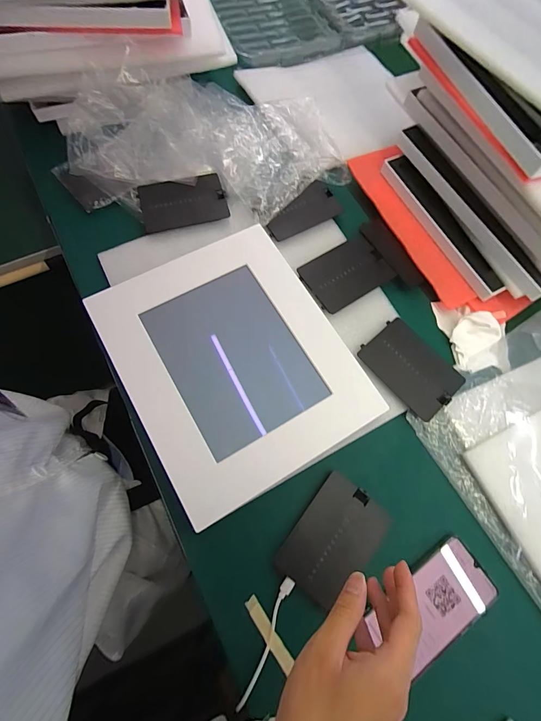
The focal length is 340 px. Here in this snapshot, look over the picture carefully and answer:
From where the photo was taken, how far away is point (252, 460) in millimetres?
372

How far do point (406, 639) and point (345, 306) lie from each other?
348mm

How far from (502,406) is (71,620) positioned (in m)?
0.511

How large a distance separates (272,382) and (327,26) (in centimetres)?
75.9

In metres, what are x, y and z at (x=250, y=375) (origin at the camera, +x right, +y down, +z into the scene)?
(-0.025, 0.018, 0.415)

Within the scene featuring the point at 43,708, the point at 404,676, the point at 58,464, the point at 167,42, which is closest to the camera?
the point at 404,676

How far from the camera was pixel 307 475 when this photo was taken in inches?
15.64

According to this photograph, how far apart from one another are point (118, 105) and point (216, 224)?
0.199 m

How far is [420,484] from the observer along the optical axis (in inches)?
15.90

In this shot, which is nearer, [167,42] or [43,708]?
[43,708]

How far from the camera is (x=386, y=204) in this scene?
51.2 cm

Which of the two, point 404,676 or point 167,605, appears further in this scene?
point 167,605

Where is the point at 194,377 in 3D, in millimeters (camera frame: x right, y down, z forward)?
(-92, 21, 412)

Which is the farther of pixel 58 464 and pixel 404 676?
pixel 58 464

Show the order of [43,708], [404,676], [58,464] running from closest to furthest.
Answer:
[404,676] → [43,708] → [58,464]

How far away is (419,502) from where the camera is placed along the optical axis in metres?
0.395

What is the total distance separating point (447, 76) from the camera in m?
0.401

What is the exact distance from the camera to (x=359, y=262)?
485mm

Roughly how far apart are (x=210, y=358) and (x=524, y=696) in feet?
1.550

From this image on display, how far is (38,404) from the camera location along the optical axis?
0.479 metres

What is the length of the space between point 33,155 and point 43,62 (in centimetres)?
15.2

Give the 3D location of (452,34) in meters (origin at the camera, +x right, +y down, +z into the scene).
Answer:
(0.195, -0.351, 0.370)

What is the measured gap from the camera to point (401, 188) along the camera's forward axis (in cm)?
51.4
